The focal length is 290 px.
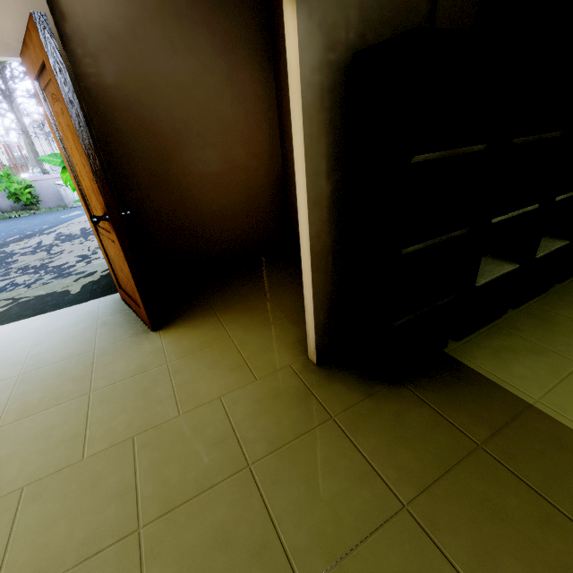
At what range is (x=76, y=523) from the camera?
49.2 inches

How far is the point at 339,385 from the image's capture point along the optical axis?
5.86 feet

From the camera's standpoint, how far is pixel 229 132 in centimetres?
308

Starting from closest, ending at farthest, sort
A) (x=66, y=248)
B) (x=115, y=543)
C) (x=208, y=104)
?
(x=115, y=543) → (x=208, y=104) → (x=66, y=248)

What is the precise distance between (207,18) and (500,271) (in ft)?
10.8

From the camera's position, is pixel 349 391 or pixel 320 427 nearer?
pixel 320 427

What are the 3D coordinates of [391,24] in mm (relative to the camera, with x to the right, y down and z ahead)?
(481, -1197, 1310)

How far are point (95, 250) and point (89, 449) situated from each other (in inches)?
217

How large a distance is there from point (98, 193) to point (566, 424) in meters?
3.06

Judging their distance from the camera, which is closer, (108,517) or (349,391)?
(108,517)

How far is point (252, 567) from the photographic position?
1068 millimetres

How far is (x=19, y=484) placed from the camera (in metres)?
1.42

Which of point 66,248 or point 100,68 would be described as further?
point 66,248

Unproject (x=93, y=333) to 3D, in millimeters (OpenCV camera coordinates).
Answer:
(-1723, 420, 2559)

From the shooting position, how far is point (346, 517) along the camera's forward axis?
1180mm

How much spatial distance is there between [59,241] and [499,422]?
8643 millimetres

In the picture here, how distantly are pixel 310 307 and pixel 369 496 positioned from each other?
3.18 ft

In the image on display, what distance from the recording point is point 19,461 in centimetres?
153

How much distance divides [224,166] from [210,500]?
9.85 ft

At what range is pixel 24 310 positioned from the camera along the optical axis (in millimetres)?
3082

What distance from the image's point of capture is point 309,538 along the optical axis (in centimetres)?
113

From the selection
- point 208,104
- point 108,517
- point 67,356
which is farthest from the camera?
point 208,104

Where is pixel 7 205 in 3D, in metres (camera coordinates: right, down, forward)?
(-10.53, -3.06, 10.82)
